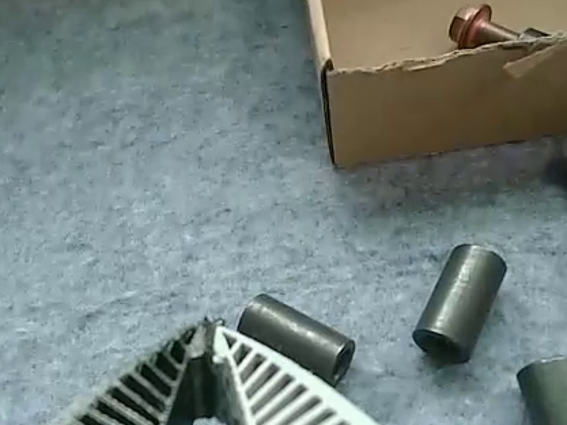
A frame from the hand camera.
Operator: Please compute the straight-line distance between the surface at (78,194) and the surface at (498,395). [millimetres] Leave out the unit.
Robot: 180
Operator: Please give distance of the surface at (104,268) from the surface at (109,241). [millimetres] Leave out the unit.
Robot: 13
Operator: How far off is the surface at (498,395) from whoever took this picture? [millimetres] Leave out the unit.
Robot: 183
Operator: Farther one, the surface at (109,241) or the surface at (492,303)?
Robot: surface at (109,241)
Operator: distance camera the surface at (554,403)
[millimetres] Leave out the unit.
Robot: 166
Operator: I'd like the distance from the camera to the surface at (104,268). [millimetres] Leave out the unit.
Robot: 233
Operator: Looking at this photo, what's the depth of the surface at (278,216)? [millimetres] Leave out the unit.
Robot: 236
